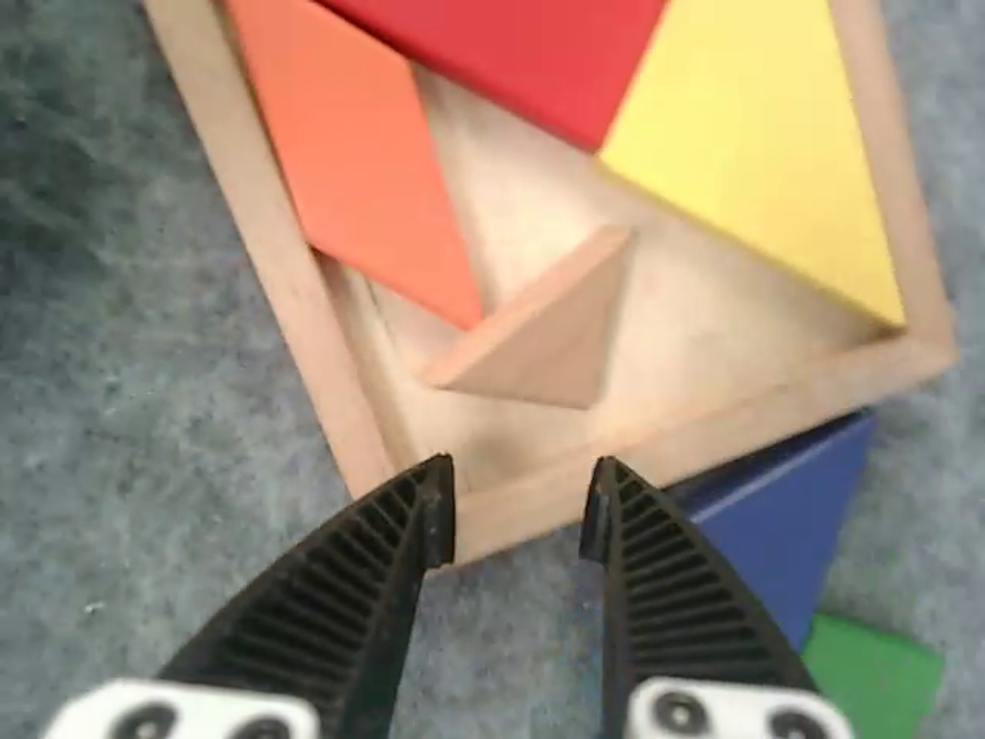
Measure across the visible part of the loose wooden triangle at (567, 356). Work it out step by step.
True size ≈ 2.5 cm
Opposite edges: (518, 293), (598, 396)
Size in the image = √((598 − 518)² + (396 − 293)²) = 130 px
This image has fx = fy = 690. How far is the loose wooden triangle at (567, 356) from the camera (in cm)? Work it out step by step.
Depth = focal length × true size / size in the image = 690 × 2.5 / 130 = 13.3 cm
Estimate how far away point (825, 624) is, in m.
0.144
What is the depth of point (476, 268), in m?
0.129
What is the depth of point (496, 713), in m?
0.145
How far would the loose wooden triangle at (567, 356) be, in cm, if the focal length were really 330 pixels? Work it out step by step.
Depth = focal length × true size / size in the image = 330 × 2.5 / 130 = 6.3 cm
